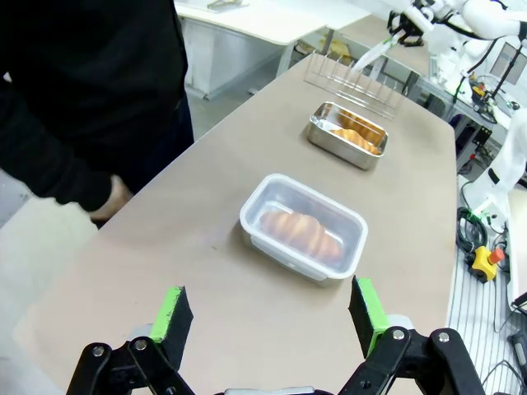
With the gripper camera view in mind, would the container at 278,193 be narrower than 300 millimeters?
yes
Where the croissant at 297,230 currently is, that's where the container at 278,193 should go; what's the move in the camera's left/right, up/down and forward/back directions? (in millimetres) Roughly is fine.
right by 27 millimeters; down by 57 millimeters; back by 44 millimeters
